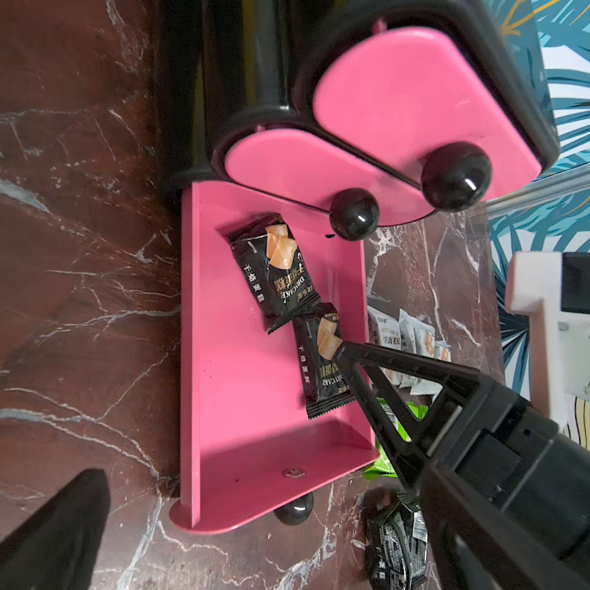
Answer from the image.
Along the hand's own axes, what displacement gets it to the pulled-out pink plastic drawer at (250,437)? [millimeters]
9 mm left, 103 mm down, 104 mm forward

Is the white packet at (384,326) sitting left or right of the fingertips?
right

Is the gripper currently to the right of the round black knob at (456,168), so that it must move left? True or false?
false

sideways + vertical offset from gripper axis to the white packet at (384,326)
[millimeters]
130 mm right, 102 mm down

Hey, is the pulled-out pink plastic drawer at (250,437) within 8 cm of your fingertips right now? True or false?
false

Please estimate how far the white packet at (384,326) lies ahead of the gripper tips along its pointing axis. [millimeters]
roughly 240 mm

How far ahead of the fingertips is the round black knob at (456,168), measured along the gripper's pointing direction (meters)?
roughly 0.100 m

